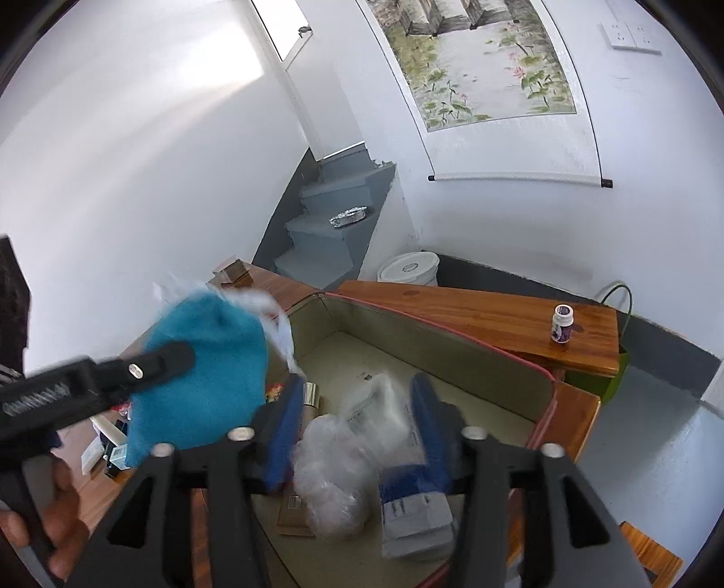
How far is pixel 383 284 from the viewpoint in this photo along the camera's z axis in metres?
1.043

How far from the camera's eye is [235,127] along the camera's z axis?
5.216 feet

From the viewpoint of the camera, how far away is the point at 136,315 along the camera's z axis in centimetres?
157.9

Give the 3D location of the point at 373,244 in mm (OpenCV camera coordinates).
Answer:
(89, -337, 1425)

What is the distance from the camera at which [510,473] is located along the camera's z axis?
62 mm

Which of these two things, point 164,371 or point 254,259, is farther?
point 254,259

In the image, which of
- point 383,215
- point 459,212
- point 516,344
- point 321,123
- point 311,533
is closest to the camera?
point 311,533

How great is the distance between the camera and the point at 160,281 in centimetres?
163.6

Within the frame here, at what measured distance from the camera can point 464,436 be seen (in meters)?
0.076

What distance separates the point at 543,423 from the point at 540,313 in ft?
2.107

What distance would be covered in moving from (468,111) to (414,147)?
14.65 inches

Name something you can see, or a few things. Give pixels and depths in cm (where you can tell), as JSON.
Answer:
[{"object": "painted scroll", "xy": [489, 81]}, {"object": "wall socket", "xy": [631, 33]}, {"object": "white bucket", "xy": [409, 267], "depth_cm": 132.2}, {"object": "foil tray", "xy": [348, 216], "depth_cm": 132.0}]

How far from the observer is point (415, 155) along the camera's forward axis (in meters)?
1.136

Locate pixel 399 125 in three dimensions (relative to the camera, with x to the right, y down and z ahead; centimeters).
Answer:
(20.1, -85.0, 108.1)

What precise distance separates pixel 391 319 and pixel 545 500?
0.177 m

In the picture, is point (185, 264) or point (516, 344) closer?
point (516, 344)

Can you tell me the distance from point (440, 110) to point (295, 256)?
4.736 feet

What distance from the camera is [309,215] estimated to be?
1938 millimetres
